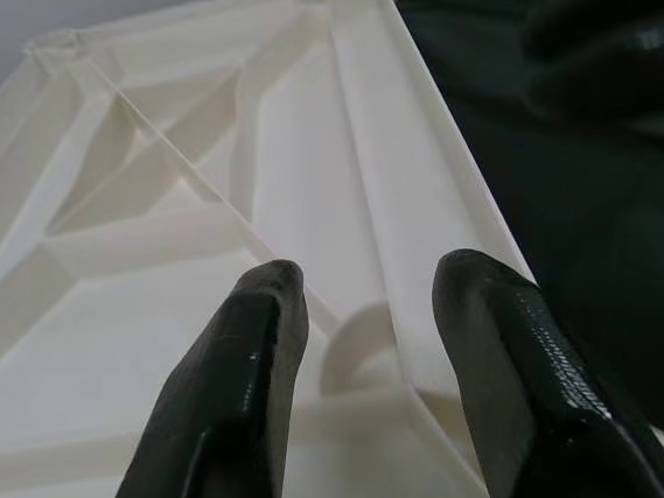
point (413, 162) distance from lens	17.2 cm.
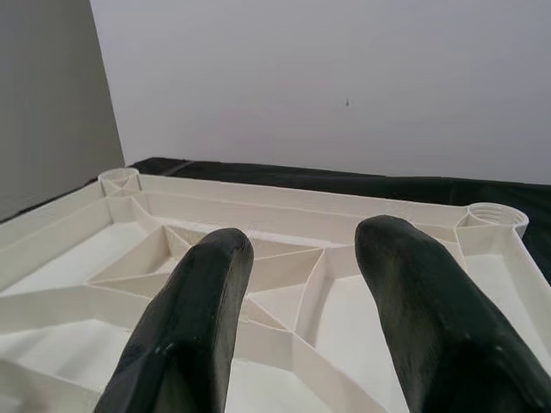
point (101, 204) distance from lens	37.1 cm.
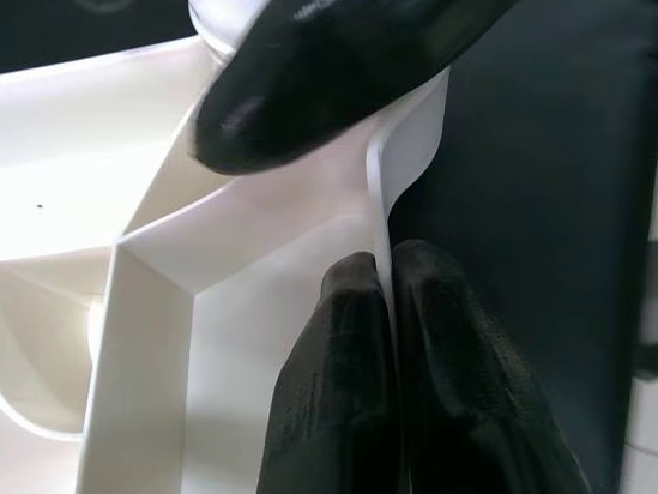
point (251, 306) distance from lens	13.8 cm.
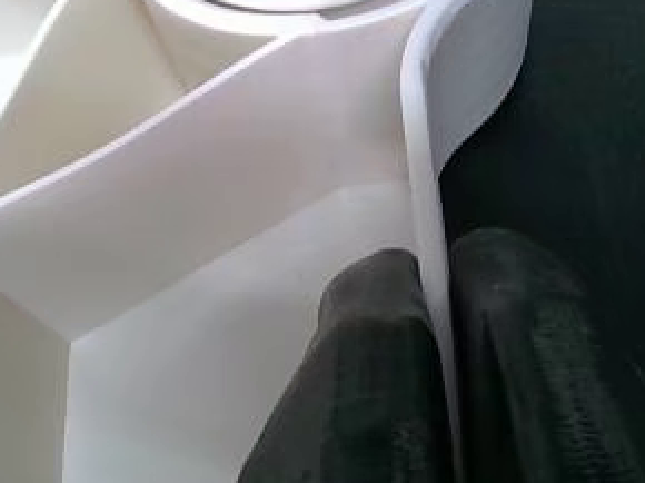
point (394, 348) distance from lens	7.1 cm.
